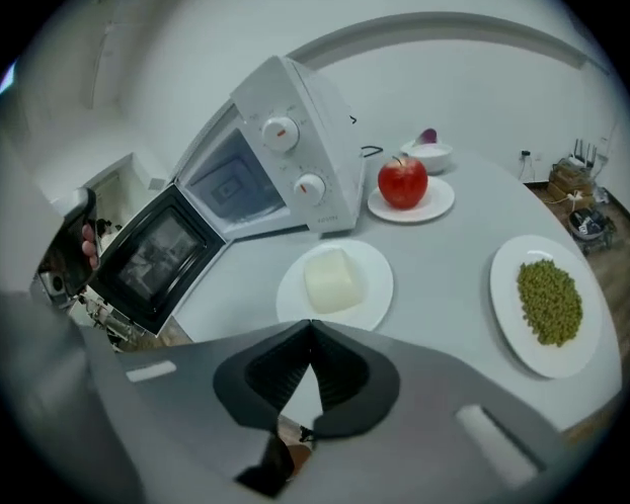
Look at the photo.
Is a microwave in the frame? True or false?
true
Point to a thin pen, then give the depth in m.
no thin pen visible
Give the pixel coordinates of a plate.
x=379, y=284
